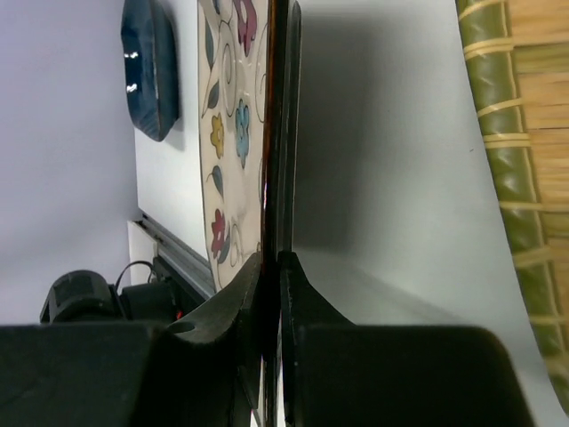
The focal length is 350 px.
> How far away from the viewer does pixel (330, 224) sit? I need it in cm.
Roughly 20.1 cm.
> Measure pixel (539, 337) to pixel (66, 319), straight line. I need it in cm.
Approximately 39.0 cm.
> Pixel (404, 78) to pixel (66, 51), how far? I need it in cm.
About 62.1 cm apart.
> I'm wondering how far pixel (330, 224) is from pixel (286, 245). I need it in cm.
About 6.8 cm apart.
> Give me the depth of pixel (66, 319). I need it in cm.
I'd estimate 34.7 cm.
> Is pixel (404, 78) nearer to the point the photo was taken from than pixel (66, 51)?
yep
> Identify the one closer to the camera: pixel (546, 27) or pixel (286, 245).
Going with pixel (546, 27).
